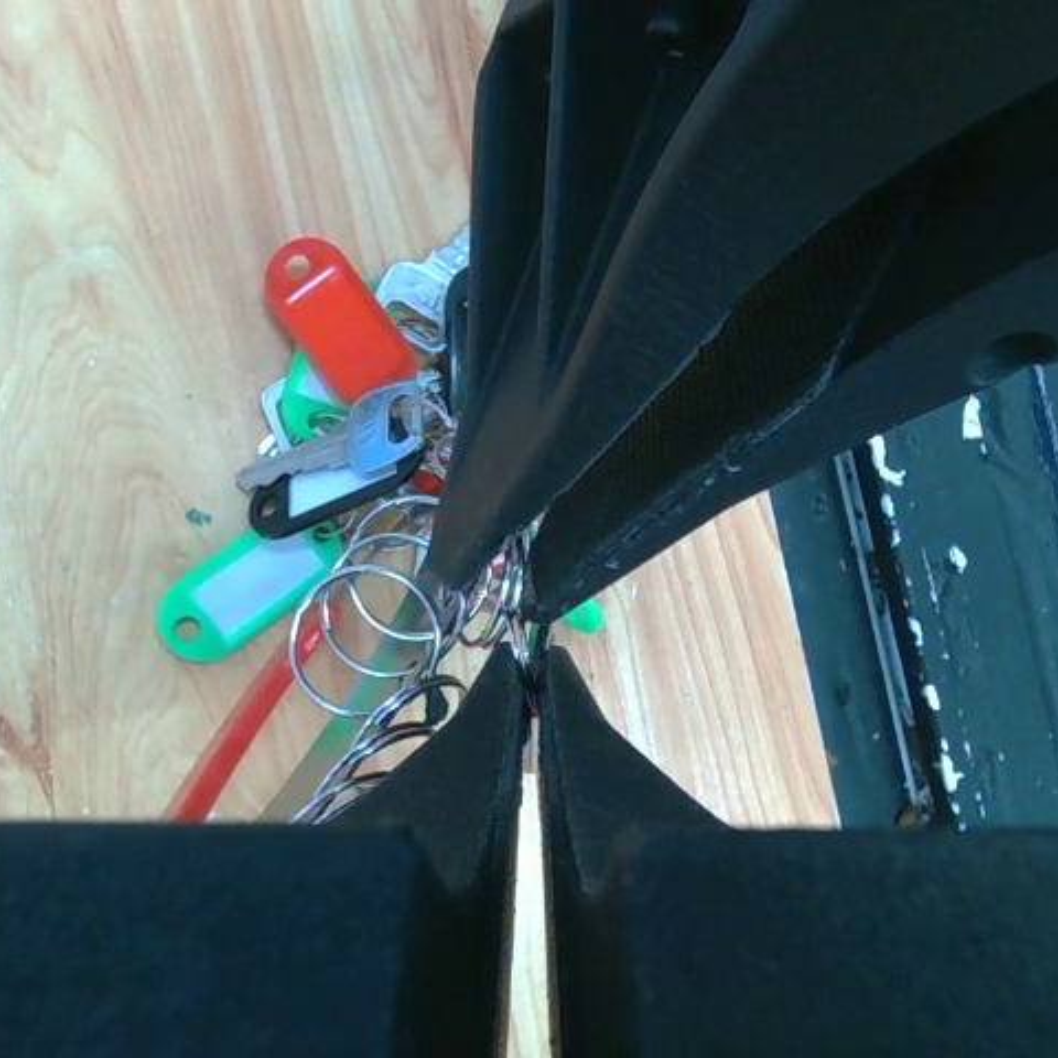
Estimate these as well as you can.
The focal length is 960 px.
From the viewpoint of someone looking out from the camera, is the red tag at (329, 309) on their left or right? left
Which of the red tag at (329, 309) or the green tag at (243, 589) survives longer if the picture is cropped upward from its bottom? the red tag
Which side should I shove the green tag at (243, 589) from, right or left, so it slides out of the frame across the more distant side edge? left
